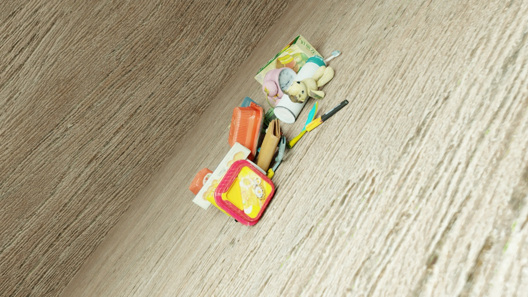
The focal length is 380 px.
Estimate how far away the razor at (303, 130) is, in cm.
91.6
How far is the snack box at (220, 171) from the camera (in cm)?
98.8
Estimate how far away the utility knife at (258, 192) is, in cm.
89.9
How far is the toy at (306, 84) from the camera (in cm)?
99.9
